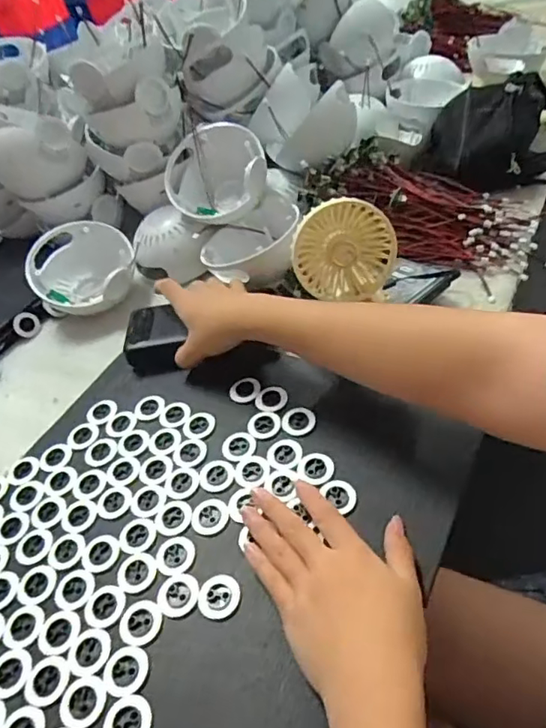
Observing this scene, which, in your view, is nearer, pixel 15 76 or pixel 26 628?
pixel 26 628

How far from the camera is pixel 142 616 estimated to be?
1.237ft

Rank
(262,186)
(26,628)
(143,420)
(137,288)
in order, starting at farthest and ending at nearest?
(137,288), (262,186), (143,420), (26,628)

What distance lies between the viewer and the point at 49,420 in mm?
534

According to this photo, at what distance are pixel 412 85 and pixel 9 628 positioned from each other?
839mm

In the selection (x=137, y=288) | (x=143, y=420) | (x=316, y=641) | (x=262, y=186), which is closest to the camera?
(x=316, y=641)

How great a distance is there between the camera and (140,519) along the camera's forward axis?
43.0cm

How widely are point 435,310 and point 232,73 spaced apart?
1.434ft

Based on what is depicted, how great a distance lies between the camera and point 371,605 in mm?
318

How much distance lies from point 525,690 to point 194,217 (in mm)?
558

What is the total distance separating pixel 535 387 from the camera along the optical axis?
0.326m

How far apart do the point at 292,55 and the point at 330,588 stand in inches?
30.58

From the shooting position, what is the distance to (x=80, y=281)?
66.6 centimetres

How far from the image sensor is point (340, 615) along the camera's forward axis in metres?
0.318

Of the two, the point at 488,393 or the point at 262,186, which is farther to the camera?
the point at 262,186

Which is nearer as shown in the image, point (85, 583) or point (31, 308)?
point (85, 583)

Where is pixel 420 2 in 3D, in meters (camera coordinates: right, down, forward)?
(0.302, -0.741, 1.112)

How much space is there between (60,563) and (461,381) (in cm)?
31.6

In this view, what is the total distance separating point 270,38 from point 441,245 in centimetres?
35.6

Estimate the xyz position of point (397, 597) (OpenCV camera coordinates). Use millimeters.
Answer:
(73, 135, 325)

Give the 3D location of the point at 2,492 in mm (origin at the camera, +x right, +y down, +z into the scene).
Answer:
(-229, 108, 474)

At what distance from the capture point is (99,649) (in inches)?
14.47

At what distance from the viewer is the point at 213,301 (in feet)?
1.629
